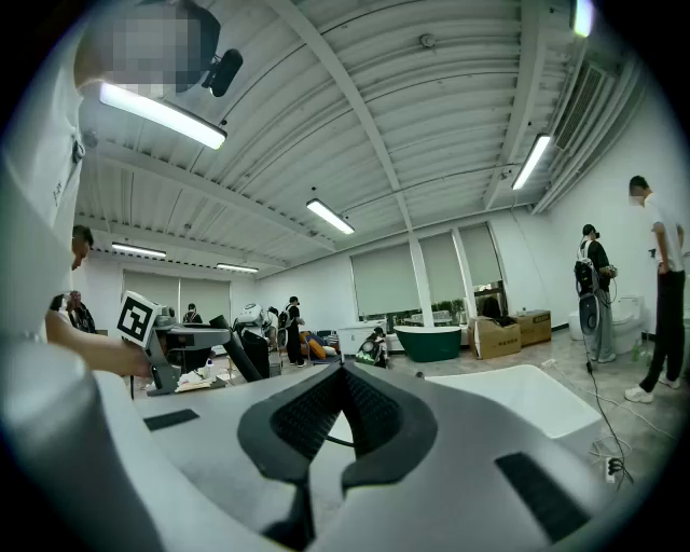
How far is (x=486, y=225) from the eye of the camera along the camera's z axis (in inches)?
107.37

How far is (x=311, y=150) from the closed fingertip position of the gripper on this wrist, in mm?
2036

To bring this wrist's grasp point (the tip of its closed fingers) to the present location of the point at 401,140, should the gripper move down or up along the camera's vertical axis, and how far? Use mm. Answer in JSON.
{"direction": "up", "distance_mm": 1615}

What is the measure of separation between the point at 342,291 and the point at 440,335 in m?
2.459

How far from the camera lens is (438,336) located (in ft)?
7.962

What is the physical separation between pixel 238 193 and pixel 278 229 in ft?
3.779

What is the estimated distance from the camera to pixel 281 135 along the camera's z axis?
3.981 feet

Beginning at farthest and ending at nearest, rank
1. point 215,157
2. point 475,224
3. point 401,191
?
point 475,224
point 401,191
point 215,157

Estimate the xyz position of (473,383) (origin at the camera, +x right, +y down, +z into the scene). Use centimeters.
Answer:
(86.3, 68.4, 81.9)

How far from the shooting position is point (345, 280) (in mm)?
4094

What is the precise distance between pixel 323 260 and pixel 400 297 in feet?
7.319

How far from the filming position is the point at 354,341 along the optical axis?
329.7 centimetres

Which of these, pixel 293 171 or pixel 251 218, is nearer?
pixel 293 171

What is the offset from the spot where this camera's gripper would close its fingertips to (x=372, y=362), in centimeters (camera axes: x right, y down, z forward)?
(39.7, 111.8, 208.3)

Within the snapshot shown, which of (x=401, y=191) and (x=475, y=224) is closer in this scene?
(x=401, y=191)

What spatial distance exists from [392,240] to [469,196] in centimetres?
185.0

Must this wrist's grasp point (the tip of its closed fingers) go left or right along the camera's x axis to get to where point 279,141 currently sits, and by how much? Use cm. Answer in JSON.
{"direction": "left", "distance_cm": 65.3}

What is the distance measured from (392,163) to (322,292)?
3383 mm

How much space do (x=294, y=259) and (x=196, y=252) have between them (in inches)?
102.25

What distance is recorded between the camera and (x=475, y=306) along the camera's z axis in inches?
106.77

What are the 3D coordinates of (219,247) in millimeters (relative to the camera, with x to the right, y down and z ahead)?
(-2793, -759, 3052)

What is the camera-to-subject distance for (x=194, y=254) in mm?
3146

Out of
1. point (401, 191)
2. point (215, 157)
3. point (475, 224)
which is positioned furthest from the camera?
point (475, 224)

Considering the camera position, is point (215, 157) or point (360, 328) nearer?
point (215, 157)

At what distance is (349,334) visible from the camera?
3.352 metres

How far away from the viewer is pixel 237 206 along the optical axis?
1.846 meters

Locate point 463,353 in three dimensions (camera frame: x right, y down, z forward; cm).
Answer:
(218.2, 132.7, 249.6)
